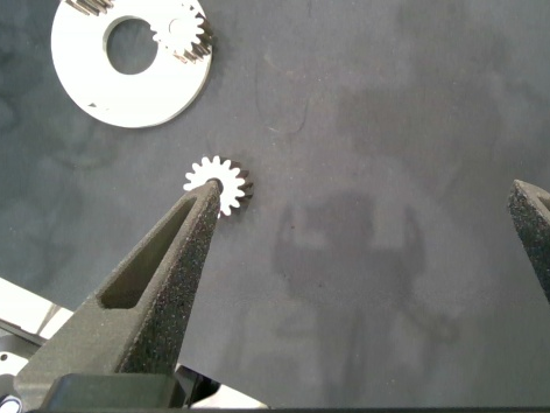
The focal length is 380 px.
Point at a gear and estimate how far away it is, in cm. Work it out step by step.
Position in the image: (216, 169)
Edges: (195, 164), (245, 203)
Apparent size = sqrt((245 - 195)**2 + (203 - 164)**2) = 63 px
Real size ~ 5.5 cm
Distance = focal length * real size / apparent size = 380 * 5.5 / 63 = 33.2 cm
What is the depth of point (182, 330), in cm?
9.6
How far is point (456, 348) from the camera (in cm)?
33.6
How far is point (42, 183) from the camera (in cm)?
34.2
